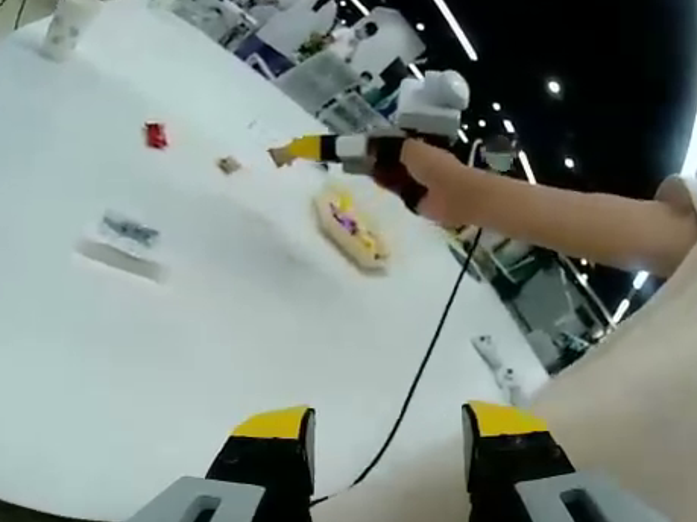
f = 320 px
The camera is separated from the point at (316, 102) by 6.4 feet.
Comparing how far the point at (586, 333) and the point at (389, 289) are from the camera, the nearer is the point at (389, 289).
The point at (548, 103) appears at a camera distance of 11.1 feet.
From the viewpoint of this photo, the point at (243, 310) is 1.0 feet away.
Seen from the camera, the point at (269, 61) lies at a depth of 5.9 feet.
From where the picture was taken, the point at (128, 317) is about 0.6 feet away.
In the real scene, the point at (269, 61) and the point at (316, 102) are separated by 1.5 feet, point to point.
